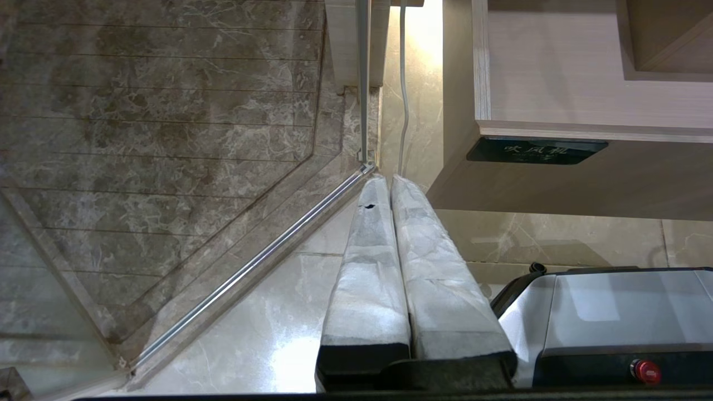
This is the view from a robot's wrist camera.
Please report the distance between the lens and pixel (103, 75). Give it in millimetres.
772 mm
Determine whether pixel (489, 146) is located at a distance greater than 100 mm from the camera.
yes
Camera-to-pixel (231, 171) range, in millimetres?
710 mm
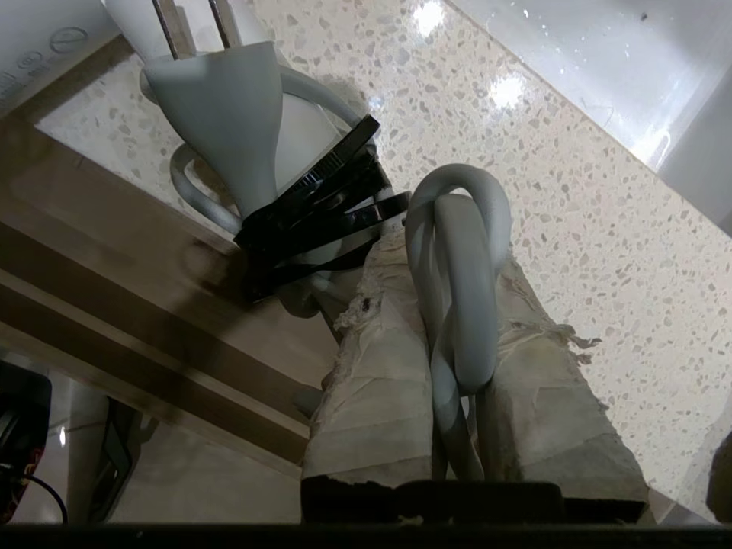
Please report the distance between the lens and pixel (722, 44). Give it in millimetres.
339 mm
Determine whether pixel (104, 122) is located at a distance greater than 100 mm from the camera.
yes
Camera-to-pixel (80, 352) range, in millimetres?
641 mm
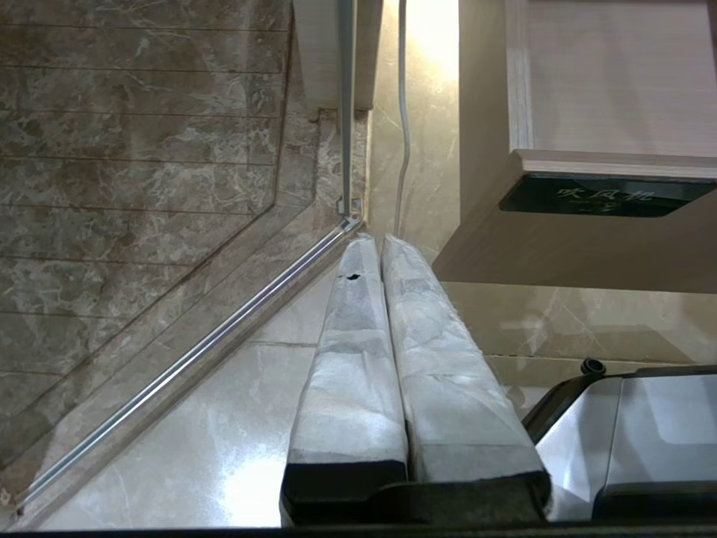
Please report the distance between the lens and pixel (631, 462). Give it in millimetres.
397 mm
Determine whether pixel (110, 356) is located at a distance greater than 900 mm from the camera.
no
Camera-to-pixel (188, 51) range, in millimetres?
751 mm
